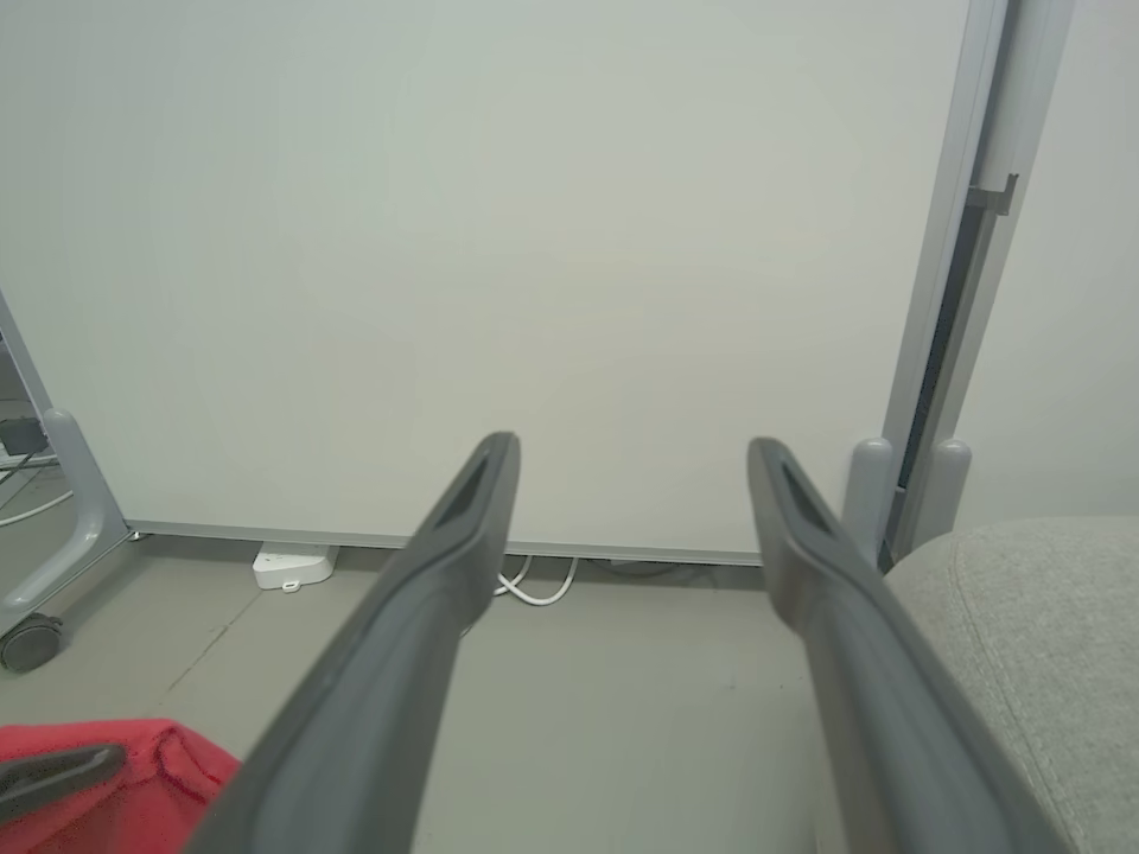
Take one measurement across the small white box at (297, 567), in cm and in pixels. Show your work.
Actual size ≈ 9.9 cm
Edge pixels: (253, 565), (332, 569)
Apparent size = √((332 − 253)² + (569 − 565)²) = 79 px
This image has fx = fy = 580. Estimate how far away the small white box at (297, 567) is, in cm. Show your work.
Distance = focal length × actual size / apparent size = 580 × 9.9 / 79 = 72.7 cm
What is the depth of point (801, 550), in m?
0.080
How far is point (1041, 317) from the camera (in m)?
0.536
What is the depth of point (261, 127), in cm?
51.1
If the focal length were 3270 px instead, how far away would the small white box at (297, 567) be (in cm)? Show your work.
Distance = focal length × actual size / apparent size = 3270 × 9.9 / 79 = 409.8 cm
